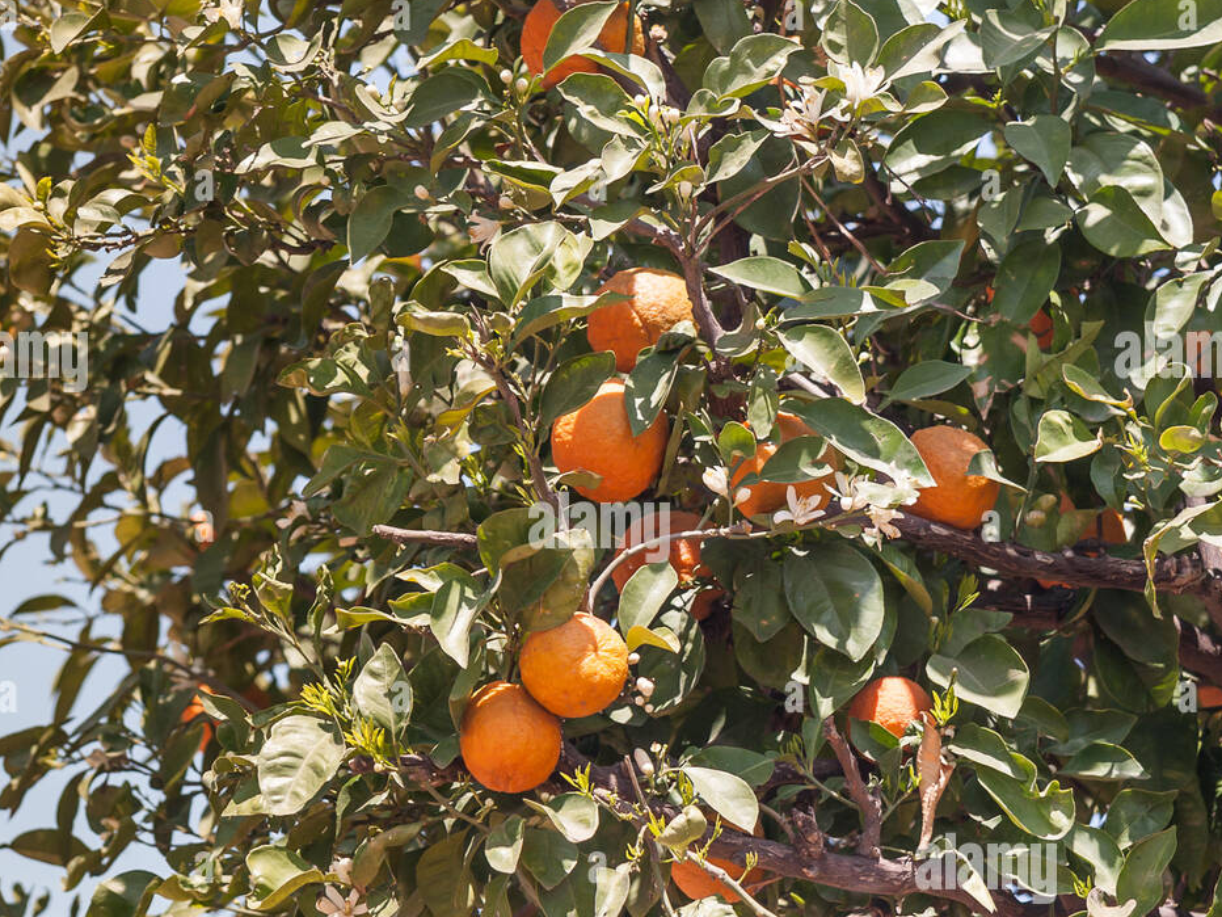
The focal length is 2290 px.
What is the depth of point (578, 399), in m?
1.347
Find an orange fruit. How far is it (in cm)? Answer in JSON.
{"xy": [609, 36], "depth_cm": 145.8}
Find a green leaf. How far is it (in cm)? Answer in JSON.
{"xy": [1176, 20], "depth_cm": 137.8}
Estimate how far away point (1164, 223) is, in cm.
139.6
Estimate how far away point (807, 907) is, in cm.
152.1
